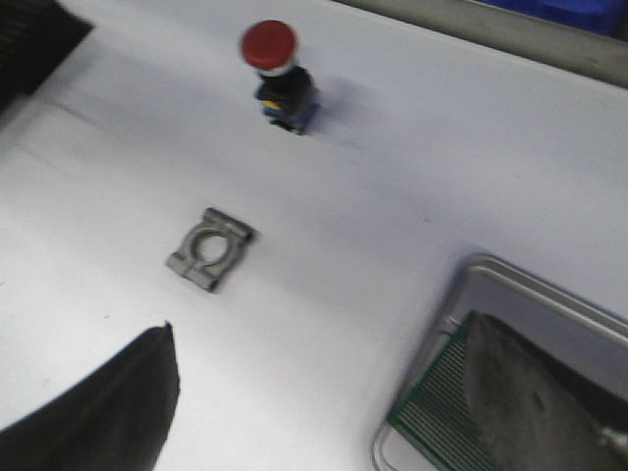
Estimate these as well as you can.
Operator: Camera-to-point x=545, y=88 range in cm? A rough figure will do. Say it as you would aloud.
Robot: thirty-two centimetres
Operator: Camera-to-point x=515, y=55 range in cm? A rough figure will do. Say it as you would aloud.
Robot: thirty-four centimetres
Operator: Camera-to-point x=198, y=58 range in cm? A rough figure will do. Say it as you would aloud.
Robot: thirty-nine centimetres
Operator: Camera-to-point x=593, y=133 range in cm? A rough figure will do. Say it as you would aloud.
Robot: thirty centimetres
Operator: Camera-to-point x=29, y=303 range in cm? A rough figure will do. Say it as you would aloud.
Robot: thirty-three centimetres
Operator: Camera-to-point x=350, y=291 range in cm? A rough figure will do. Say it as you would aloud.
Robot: thirty centimetres
